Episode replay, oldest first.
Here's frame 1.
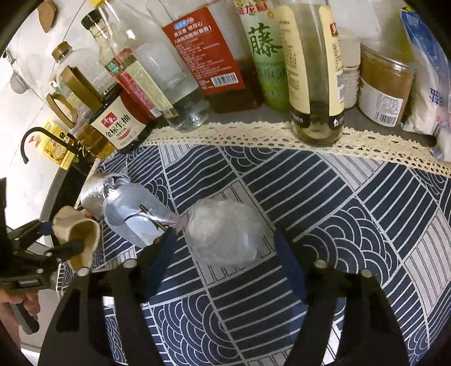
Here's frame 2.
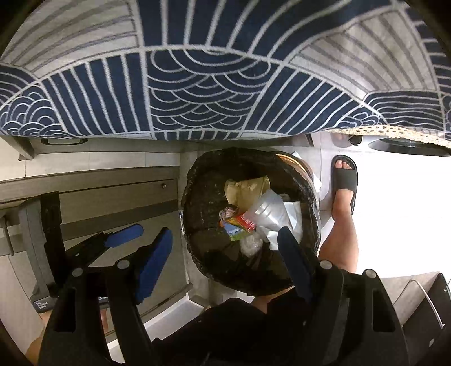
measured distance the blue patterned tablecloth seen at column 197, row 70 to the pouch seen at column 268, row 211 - 25.0 centimeters
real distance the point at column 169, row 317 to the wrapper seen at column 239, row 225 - 113.2 centimeters
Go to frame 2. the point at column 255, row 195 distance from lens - 30.0 centimeters
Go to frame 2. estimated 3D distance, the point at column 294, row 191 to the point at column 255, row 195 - 7.2 centimeters
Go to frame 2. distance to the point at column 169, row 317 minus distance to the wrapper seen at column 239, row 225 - 61.6 centimeters
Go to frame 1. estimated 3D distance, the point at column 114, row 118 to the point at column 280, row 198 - 26.2 centimeters
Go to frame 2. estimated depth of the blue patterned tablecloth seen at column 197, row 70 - 7.7 centimeters
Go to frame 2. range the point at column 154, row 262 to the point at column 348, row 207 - 67.4 centimeters
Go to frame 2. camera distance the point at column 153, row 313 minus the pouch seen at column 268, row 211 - 56.6 centimeters
